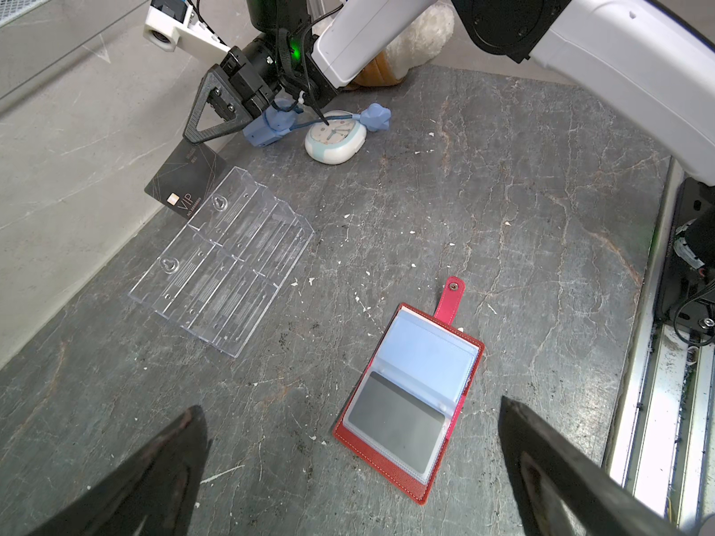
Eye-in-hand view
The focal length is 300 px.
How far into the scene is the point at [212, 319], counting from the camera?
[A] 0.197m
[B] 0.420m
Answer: [B]
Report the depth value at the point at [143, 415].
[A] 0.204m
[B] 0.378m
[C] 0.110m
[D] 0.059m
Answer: [B]
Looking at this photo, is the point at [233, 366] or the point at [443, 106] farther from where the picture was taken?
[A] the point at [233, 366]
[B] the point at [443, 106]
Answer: [B]
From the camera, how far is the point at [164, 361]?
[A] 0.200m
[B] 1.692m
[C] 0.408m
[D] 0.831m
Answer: [C]
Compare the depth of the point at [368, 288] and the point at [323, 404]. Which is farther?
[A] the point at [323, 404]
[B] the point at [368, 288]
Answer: [B]
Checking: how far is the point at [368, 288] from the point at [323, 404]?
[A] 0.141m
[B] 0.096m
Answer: [A]
